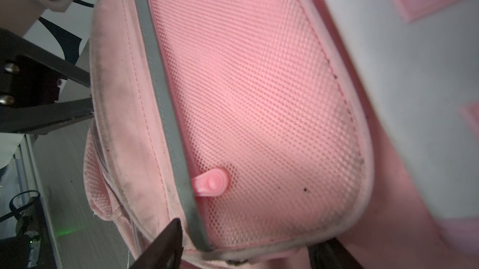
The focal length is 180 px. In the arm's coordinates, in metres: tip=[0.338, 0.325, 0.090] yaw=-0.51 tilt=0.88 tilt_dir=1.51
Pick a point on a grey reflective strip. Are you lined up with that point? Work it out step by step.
Grey reflective strip: at (196, 231)
Where the gripper would land if lowered straight down: (244, 226)
Offset right in the picture ≈ -0.019 m
Offset up in the picture ≈ -0.001 m
Picture right, in the arm's axes = (cos(yaw), sin(yaw)) = (cos(-0.51), sin(-0.51)) = (0.873, -0.488)
Picture up, in the arm's axes = (-sin(yaw), cos(yaw)) = (0.488, 0.873)
Move = offset right × picture right + offset up × picture up = -0.019 × (0.873, -0.488) + (-0.001) × (0.488, 0.873) = (-0.017, 0.008) m
Target = tip + move = (0.338, 0.325) + (-0.017, 0.008) = (0.321, 0.333) m
Distance to move = √((-0.017)² + 0.008²) = 0.019 m
Lined up (within 0.02 m)? 0.019 < 0.02, so yes
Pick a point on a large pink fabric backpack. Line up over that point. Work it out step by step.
Large pink fabric backpack: at (223, 89)
Where the gripper would land if lowered straight down: (244, 226)
Offset right in the picture ≈ 0.001 m
Offset up in the picture ≈ 0.062 m
Picture right, in the arm's axes = (cos(yaw), sin(yaw)) = (cos(-0.51), sin(-0.51)) = (0.873, -0.488)
Picture up, in the arm's axes = (-sin(yaw), cos(yaw)) = (0.488, 0.873)
Move = offset right × picture right + offset up × picture up = 0.001 × (0.873, -0.488) + 0.062 × (0.488, 0.873) = (0.031, 0.054) m
Target = tip + move = (0.338, 0.325) + (0.031, 0.054) = (0.369, 0.379) m
Distance to move = √(0.031² + 0.054²) = 0.062 m
Lined up before the move (within 0.02 m)? 0.062 ≥ 0.02, so no
